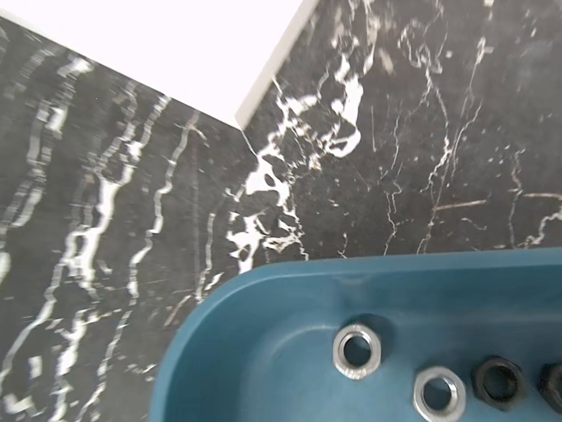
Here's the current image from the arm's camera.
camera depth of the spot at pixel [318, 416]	17.2 centimeters.
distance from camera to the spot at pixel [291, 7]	24.7 centimeters.
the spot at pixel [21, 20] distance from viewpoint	31.2 centimeters.
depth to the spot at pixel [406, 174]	20.5 centimeters.
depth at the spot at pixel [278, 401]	18.0 centimeters.
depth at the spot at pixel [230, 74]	24.2 centimeters.
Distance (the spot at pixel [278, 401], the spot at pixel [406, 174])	13.4 centimeters.
